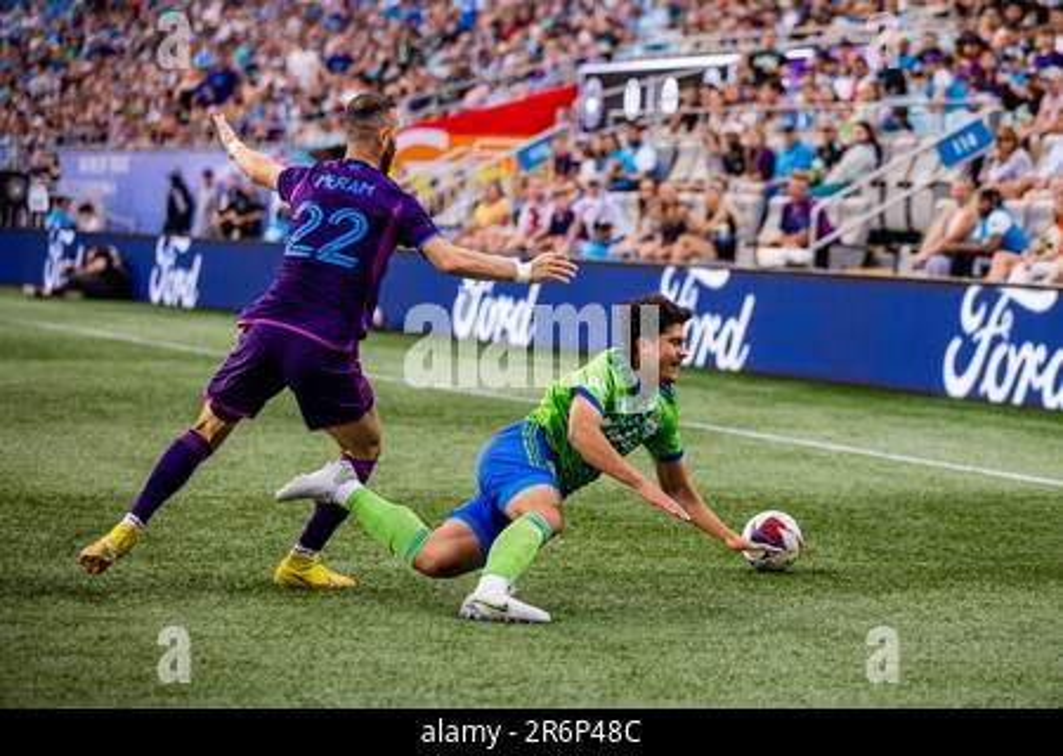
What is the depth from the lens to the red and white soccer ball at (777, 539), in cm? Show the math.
Edge pixels: (773, 509), (773, 571)
Real size across the line of sight: about 28.1 cm
Apparent size = 571 - 509 = 62 px
Focal length: about 2000 px
Distance = focal length * real size / apparent size = 2000 * 28.1 / 62 = 906.5 cm
